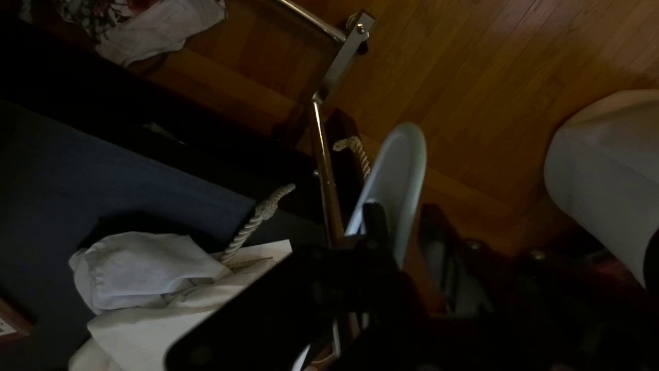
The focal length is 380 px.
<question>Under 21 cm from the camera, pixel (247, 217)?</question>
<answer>No.</answer>
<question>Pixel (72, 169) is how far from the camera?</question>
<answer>Approximately 36.1 cm.</answer>
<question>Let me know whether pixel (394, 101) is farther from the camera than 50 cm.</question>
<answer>Yes.</answer>
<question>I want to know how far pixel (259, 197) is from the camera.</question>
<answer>Approximately 41.5 cm.</answer>
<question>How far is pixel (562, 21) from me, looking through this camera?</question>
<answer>Approximately 77.9 cm.</answer>
